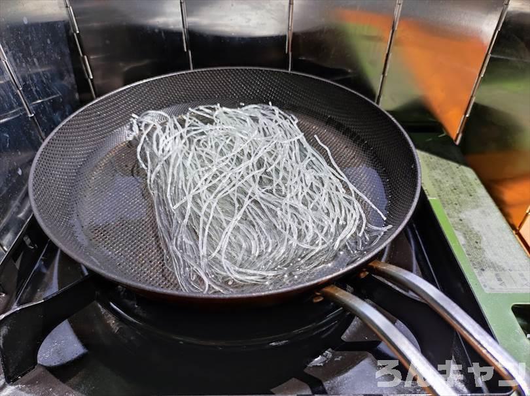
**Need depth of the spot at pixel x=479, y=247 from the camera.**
17.3 inches.

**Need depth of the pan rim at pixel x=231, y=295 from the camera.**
13.4 inches.

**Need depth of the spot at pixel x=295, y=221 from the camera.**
17.1 inches.

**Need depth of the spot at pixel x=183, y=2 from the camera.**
19.8 inches.

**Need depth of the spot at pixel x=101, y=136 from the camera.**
19.6 inches.

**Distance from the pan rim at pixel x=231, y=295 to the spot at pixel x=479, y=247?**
8.3 inches.

